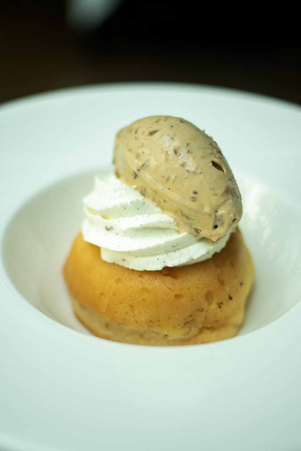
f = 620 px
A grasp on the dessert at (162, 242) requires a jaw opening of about 0.063m.
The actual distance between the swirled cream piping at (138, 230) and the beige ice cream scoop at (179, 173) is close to 0.027m.
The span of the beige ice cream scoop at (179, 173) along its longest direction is 0.051m.
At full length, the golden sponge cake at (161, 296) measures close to 0.067m.
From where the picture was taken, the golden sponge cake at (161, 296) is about 0.231m away.
